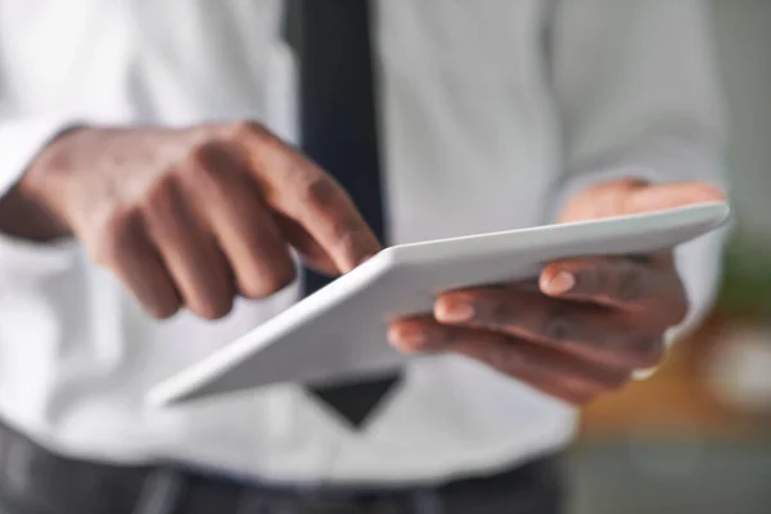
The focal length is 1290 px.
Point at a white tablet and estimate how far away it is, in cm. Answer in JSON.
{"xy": [405, 291], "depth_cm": 52.5}
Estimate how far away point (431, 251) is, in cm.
46.7
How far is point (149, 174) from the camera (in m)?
0.61
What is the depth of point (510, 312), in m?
0.58
